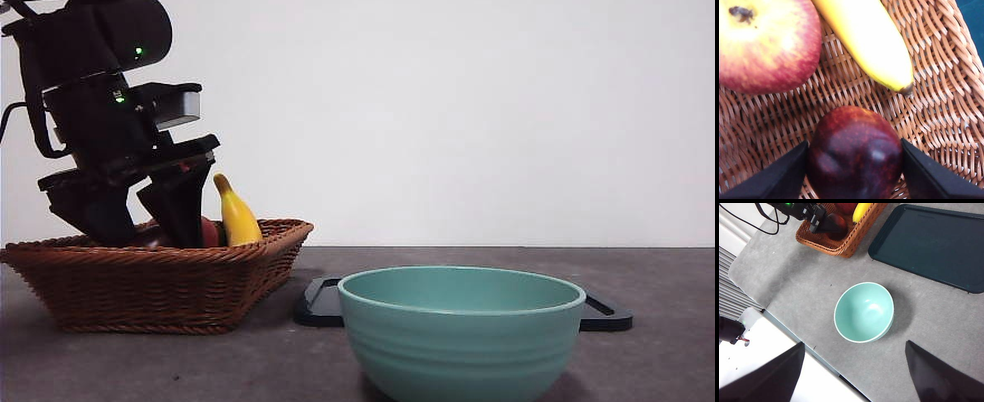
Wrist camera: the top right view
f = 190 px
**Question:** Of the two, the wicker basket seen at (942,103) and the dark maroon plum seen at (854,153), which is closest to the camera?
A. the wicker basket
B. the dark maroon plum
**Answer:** B. the dark maroon plum

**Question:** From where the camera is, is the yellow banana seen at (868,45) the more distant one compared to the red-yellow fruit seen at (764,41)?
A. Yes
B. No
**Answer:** A. Yes

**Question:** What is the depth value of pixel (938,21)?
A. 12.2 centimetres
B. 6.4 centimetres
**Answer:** A. 12.2 centimetres

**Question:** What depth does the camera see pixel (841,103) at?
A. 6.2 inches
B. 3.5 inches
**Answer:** A. 6.2 inches

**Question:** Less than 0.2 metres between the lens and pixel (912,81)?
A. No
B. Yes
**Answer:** B. Yes

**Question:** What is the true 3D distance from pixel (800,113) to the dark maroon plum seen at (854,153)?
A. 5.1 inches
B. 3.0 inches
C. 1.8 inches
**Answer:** B. 3.0 inches

